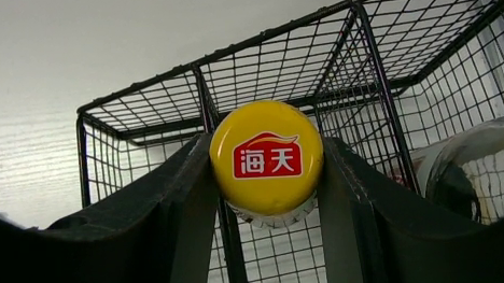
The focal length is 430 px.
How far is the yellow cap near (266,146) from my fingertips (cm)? Right now, the yellow cap near (266,146) is 2.9 centimeters from the gripper tips.
